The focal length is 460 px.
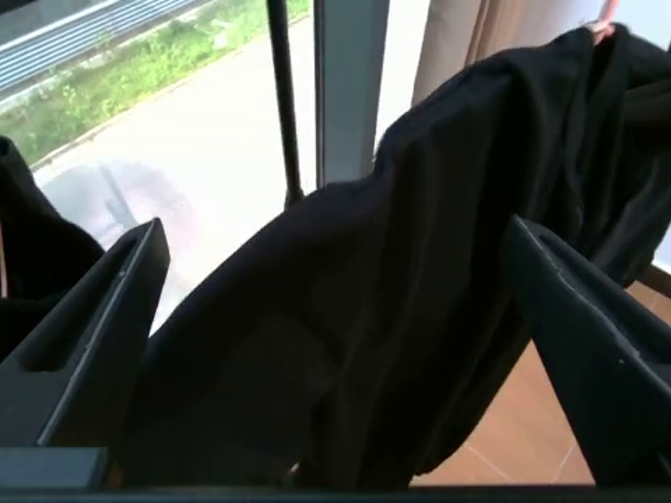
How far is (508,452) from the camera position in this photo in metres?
1.351

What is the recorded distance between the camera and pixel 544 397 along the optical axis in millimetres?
1450

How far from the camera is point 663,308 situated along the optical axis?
5.263ft

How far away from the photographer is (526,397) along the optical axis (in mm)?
1454

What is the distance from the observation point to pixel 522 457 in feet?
4.411
